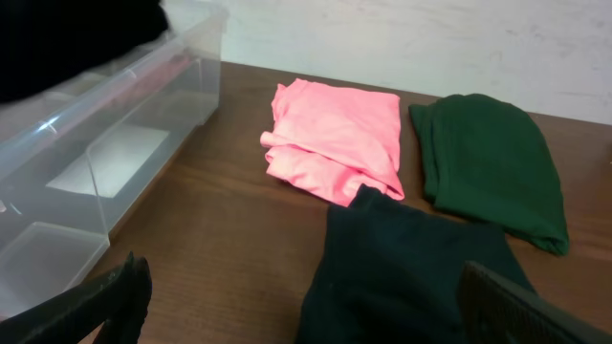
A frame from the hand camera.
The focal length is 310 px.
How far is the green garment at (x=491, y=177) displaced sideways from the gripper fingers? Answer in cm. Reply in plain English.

About 21 centimetres right, I think.

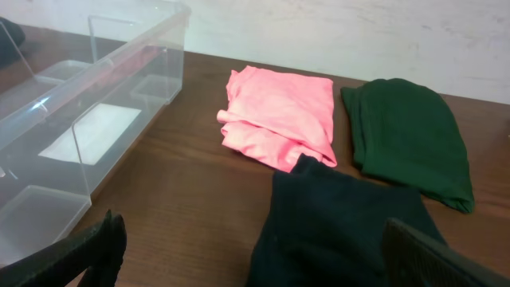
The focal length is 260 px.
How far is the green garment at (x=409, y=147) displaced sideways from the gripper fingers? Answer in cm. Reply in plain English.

About 21 centimetres right, I think.

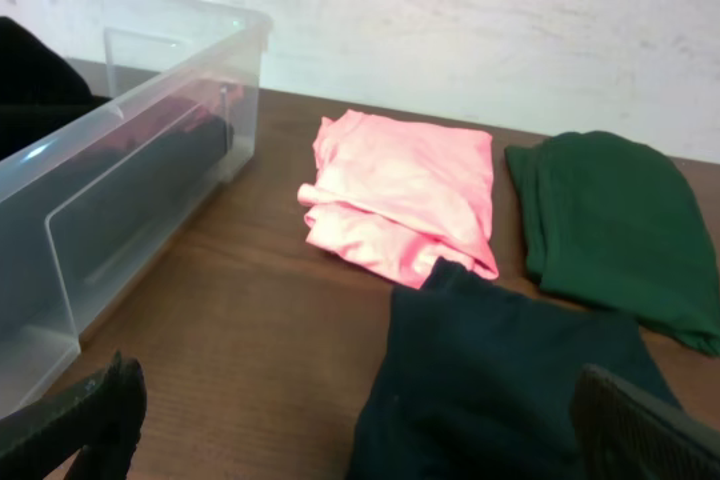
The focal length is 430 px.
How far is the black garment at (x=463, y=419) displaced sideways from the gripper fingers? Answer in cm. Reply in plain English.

About 5 centimetres right, I think.

